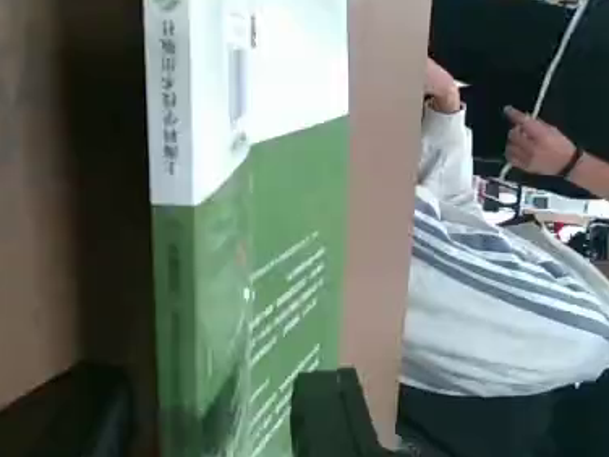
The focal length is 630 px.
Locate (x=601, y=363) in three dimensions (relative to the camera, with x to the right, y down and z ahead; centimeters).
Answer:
(36.6, 16.7, 81.1)

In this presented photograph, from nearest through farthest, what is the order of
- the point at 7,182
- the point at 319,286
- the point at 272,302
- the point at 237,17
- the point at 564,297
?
1. the point at 7,182
2. the point at 237,17
3. the point at 272,302
4. the point at 319,286
5. the point at 564,297

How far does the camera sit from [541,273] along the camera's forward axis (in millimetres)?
767

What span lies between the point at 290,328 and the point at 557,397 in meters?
0.738

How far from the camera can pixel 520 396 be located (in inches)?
32.59

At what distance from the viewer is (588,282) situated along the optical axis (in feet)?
2.641

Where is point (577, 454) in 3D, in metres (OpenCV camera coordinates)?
(0.332, 0.276, 0.806)

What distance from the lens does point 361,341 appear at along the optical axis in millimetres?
459

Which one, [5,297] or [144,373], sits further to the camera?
[144,373]

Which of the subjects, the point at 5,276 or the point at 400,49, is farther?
the point at 400,49

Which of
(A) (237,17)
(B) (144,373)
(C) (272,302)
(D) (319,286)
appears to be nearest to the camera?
(A) (237,17)

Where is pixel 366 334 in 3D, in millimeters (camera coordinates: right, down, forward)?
(45, 77, 468)

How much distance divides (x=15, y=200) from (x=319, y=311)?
6.79 inches

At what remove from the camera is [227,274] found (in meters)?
0.168

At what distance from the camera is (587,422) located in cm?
84.1

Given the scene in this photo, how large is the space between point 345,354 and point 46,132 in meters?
0.308

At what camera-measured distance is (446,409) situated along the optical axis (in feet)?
2.587

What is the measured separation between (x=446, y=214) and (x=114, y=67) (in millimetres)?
664

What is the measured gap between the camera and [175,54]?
4.82 inches

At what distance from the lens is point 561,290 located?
768 mm

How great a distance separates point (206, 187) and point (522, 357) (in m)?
0.711

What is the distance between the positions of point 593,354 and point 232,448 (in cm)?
71.9

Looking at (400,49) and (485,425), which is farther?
(485,425)
